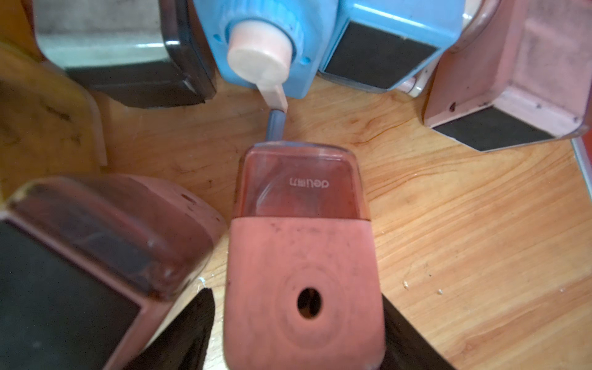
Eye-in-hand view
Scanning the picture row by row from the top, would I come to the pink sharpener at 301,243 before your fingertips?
Yes.
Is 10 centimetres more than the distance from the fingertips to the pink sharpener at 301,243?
Yes.
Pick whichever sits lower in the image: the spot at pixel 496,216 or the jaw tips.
The jaw tips.
